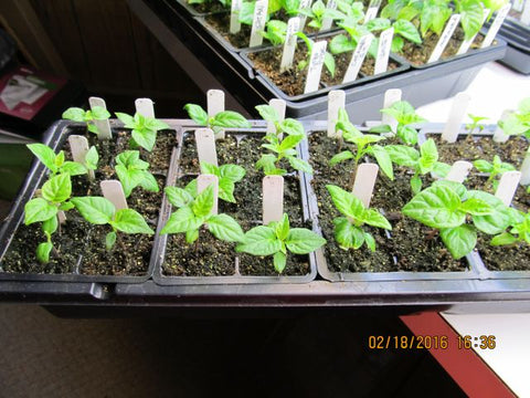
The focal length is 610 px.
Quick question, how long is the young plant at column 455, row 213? 9.4 centimeters.
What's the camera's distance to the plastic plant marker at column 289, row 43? 69.6 centimeters.
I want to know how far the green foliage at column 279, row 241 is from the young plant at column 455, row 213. 15.8 centimeters.
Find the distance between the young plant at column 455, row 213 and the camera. 53.7 centimeters.
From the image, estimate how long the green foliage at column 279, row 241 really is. 7.8 centimeters.
